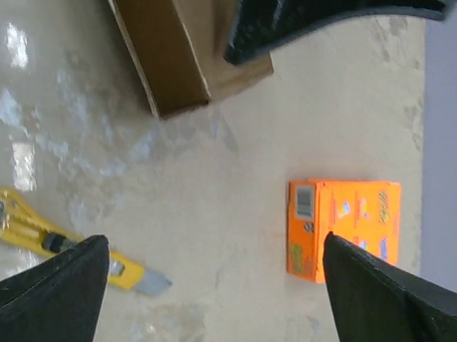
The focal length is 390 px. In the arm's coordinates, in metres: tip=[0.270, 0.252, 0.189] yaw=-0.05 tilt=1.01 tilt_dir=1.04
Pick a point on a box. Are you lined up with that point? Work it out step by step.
Box: at (360, 210)
Spot straight below the gripper: (74, 214)
Error right in the picture: about 0.297 m
Error up in the picture: about -0.005 m
Picture right, in the arm's axes = (cos(yaw), sin(yaw)) = (cos(-0.05), sin(-0.05)) = (0.999, -0.050)
Picture up, in the arm's axes = (-sin(yaw), cos(yaw)) = (0.050, 0.999)
Move = error right * picture right + error up * picture up = 0.297 * (0.999, -0.050) + (-0.005) * (0.050, 0.999) = (0.296, -0.020) m
Goal = tip + move = (0.270, 0.252) + (0.296, -0.020) = (0.566, 0.232) m
Length of the move = sqrt(0.296^2 + (-0.020)^2) = 0.297 m
Lined up (within 0.02 m)? 0.297 >= 0.02, so no
